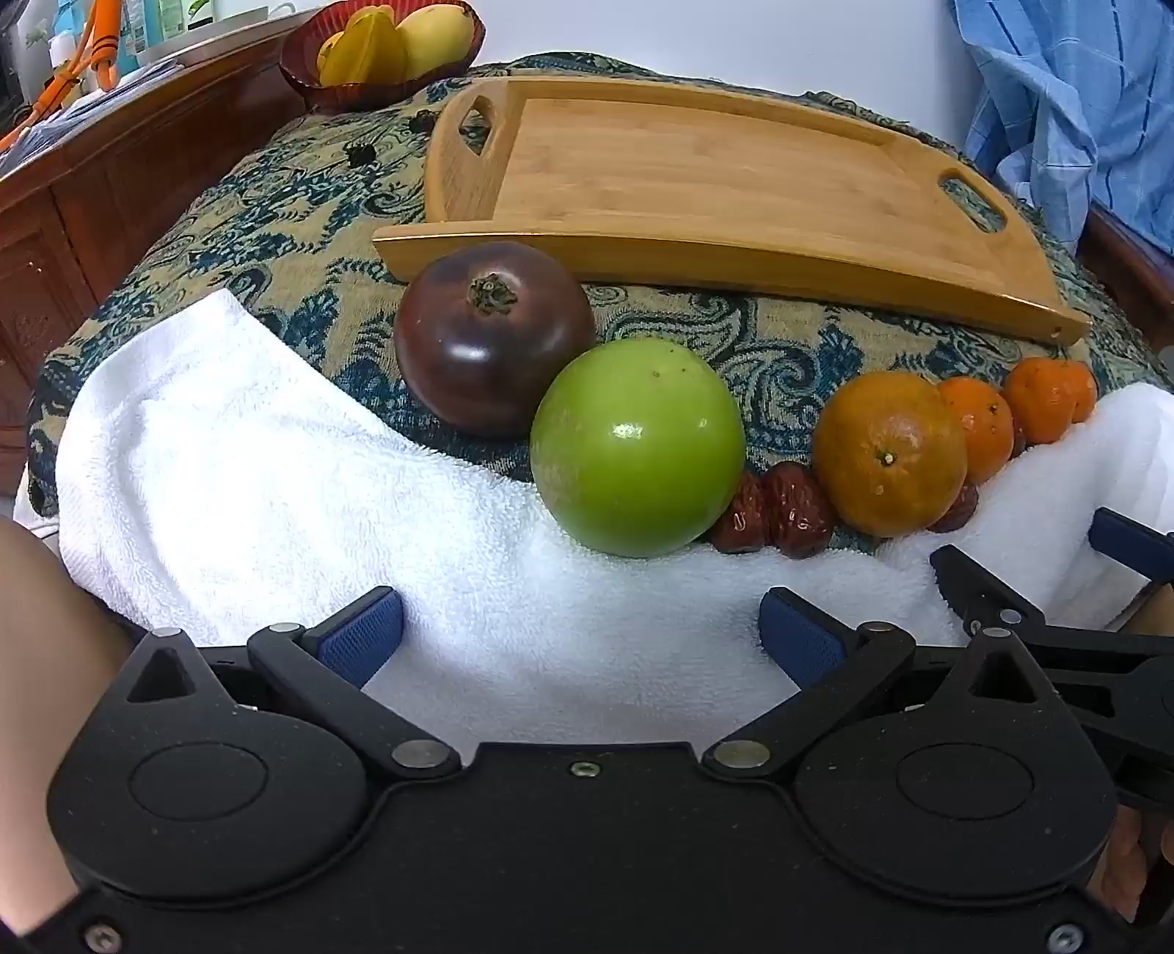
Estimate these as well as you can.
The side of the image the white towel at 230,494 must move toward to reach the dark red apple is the right.
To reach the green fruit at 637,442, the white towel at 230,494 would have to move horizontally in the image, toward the right.
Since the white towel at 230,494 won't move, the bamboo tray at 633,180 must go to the left in the image to meet it.
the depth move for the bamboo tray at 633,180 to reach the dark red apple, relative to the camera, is closer
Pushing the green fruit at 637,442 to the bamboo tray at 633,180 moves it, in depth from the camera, farther
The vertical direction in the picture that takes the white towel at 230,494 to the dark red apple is up.
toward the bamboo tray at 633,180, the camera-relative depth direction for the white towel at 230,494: farther
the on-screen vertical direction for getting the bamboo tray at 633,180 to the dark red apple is down
